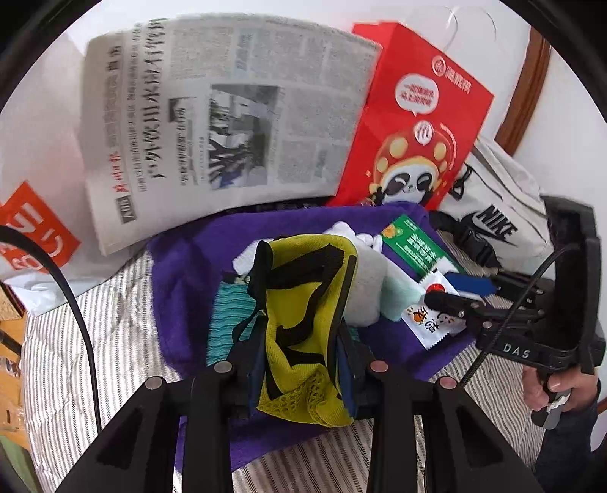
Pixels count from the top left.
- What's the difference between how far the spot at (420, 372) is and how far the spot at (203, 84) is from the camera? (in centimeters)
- 5.7 centimetres behind.
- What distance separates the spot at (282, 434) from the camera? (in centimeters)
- Roughly 12.0 centimetres.
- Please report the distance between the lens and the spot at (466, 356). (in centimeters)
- It's roughly 21.5 centimetres from the lens.
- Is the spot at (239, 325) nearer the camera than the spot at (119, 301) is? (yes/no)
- Yes.
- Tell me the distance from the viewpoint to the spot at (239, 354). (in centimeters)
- About 8.7 centimetres from the camera.
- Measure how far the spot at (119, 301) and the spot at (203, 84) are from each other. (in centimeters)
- 21.9 centimetres
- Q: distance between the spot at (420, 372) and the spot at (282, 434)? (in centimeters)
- Just about 15.2 centimetres.
